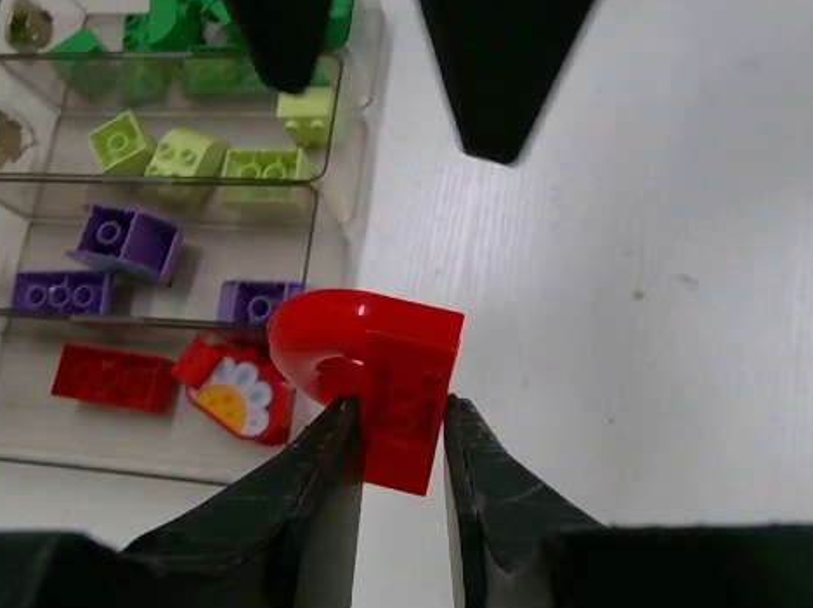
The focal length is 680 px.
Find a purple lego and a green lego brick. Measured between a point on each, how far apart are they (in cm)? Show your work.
Purple lego: pixel (127, 241), depth ≈ 37.9 cm
Green lego brick: pixel (304, 113), depth ≈ 39.2 cm
Offset in the image plane ≈ 12.3 cm
Depth offset = 39.2 - 37.9 = 1.3 cm
Total distance = √(offset in the image plane² + depth offset²) = √(12.3² + 1.3²) = 12.4 cm
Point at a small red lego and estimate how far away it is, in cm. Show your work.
Pixel: (106, 376)
Opposite edges: (110, 406), (120, 350)
Apparent size = √((120 - 110)² + (406 - 350)²) = 57 px
Actual size ≈ 3.3 cm
Depth = focal length × actual size / apparent size = 680 × 3.3 / 57 = 39.4 cm
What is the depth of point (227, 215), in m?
0.404
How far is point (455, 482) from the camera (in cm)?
10.6
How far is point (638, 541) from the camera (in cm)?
3.4
